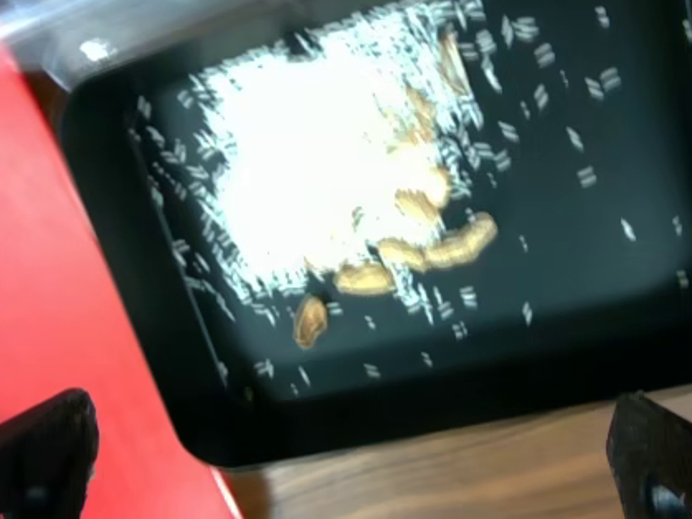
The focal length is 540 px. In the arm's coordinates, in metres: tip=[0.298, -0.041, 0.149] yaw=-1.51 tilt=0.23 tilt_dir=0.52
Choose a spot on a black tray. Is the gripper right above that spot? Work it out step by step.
Black tray: pixel (684, 304)
Going straight down, the gripper lands at: (388, 222)
Gap right in the picture ≈ 0.132 m
Gap up in the picture ≈ -0.033 m
Picture right, in the arm's axes = (cos(yaw), sin(yaw)) = (cos(-1.51), sin(-1.51)) = (0.061, -0.998)
Picture up, in the arm's axes = (-sin(yaw), cos(yaw)) = (0.998, 0.061)
Move = gap right × picture right + gap up × picture up = 0.132 × (0.061, -0.998) + (-0.033) × (0.998, 0.061) = (-0.025, -0.134) m
New position = tip + move = (0.298, -0.041) + (-0.025, -0.134) = (0.273, -0.175) m
Distance to move = √((-0.025)² + (-0.134)²) = 0.136 m
Lined up (within 0.02 m)? 0.136 ≥ 0.02, so no
